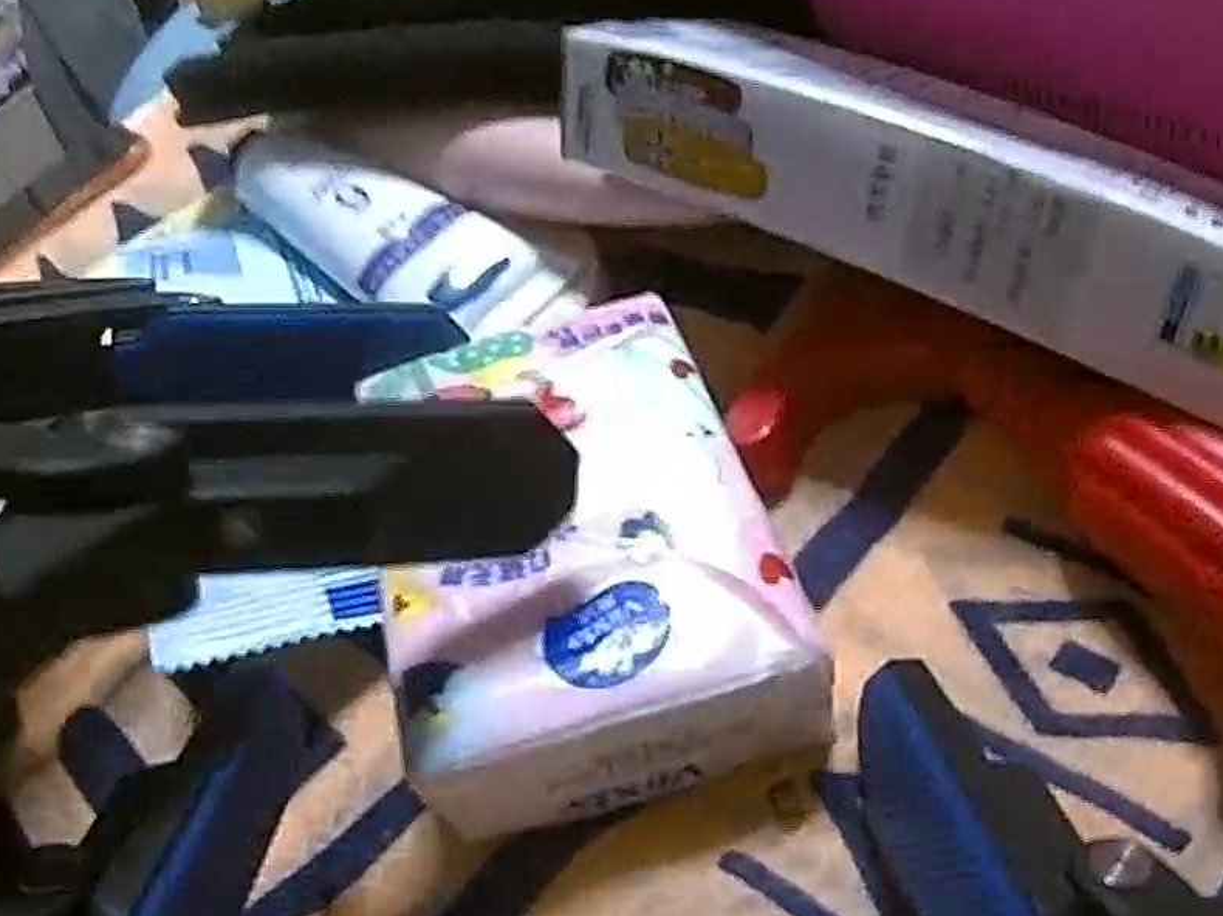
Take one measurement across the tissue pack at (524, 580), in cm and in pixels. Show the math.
Real span: about 5.1 cm
Endpoints: (384, 620), (763, 512)
Apparent span = sqrt((763 - 384)^2 + (620 - 512)^2) = 394 px
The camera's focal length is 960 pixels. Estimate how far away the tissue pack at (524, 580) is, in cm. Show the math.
Distance = focal length * real span / apparent span = 960 * 5.1 / 394 = 12.4 cm
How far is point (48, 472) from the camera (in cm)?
8.1
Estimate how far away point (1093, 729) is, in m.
0.107
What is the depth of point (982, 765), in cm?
8.7
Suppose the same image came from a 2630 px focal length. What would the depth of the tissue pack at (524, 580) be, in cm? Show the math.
Distance = focal length * real span / apparent span = 2630 * 5.1 / 394 = 34.0 cm
